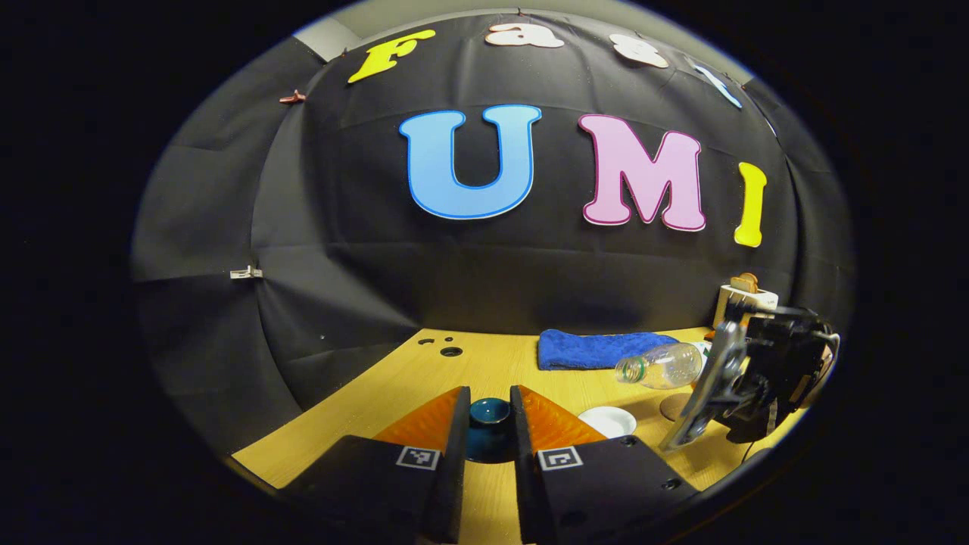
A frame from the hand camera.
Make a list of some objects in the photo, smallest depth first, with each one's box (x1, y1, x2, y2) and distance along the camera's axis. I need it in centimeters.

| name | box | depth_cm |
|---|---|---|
| white bowl | [578, 406, 637, 439] | 24.8 |
| pink letter M | [578, 114, 706, 231] | 41.8 |
| blue letter U | [399, 104, 541, 220] | 49.0 |
| blue towel | [537, 329, 678, 370] | 53.0 |

